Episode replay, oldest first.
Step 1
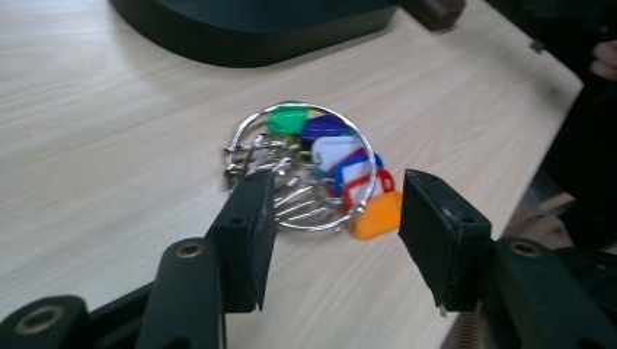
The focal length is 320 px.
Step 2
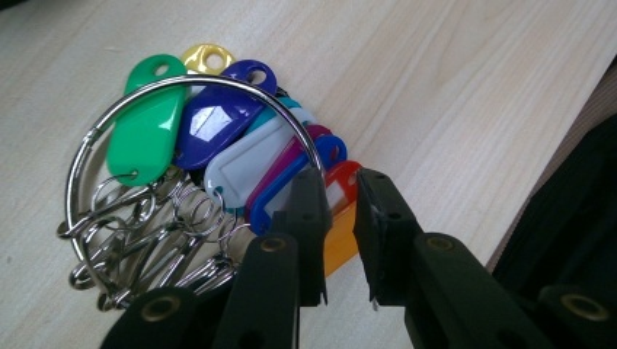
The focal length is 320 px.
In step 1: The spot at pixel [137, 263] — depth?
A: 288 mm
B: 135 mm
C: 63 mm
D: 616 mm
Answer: B: 135 mm
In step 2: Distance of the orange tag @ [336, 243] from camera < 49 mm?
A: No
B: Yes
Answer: A: No
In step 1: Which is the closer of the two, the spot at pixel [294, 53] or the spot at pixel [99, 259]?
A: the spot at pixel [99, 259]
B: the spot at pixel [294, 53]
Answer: A: the spot at pixel [99, 259]
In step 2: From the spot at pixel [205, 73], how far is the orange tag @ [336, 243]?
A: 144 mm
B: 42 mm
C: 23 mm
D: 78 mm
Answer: D: 78 mm
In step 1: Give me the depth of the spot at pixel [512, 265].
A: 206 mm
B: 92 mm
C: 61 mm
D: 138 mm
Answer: C: 61 mm
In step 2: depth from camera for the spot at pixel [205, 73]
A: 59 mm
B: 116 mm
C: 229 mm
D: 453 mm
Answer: B: 116 mm
